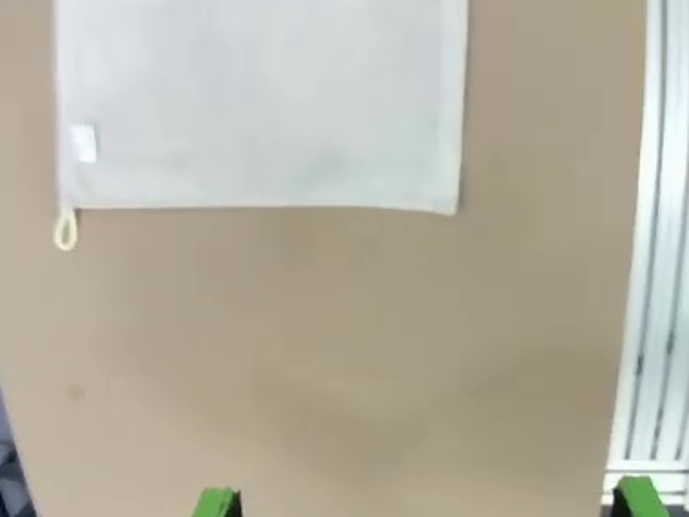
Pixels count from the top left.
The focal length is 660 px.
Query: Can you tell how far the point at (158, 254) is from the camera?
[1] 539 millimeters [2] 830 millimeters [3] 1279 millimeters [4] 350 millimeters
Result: [1]
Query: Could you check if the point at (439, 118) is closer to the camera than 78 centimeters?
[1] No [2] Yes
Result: [2]
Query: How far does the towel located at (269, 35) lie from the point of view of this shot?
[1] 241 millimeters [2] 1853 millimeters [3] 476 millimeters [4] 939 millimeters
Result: [3]
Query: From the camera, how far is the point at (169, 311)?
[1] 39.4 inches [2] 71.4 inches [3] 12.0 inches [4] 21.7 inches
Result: [4]
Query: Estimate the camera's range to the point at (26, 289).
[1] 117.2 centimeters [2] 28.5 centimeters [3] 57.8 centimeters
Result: [3]
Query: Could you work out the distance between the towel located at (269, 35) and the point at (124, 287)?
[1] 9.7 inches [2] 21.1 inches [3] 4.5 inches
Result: [1]
